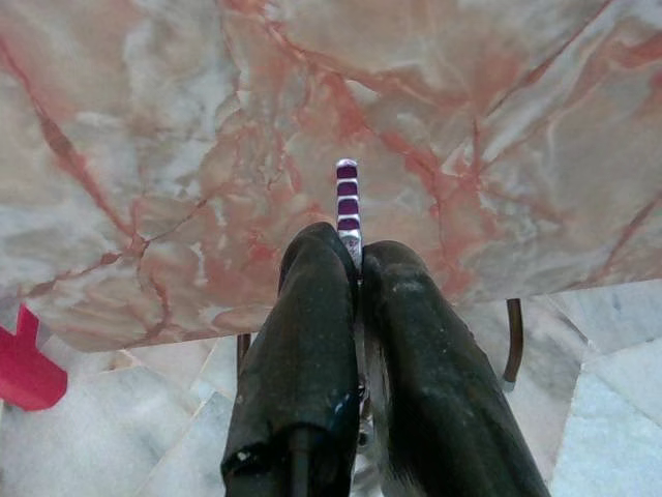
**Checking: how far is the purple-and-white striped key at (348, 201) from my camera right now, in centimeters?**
The camera is 10 centimeters from the purple-and-white striped key at (348, 201).

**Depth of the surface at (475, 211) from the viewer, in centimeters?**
The camera is 43 centimeters from the surface at (475, 211).

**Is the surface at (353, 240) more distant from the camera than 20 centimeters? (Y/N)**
N

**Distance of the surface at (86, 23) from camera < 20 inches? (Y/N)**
Y

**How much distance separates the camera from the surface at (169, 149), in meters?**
Looks like 0.32 meters.

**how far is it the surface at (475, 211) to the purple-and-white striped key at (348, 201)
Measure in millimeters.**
Looks like 361 millimeters.

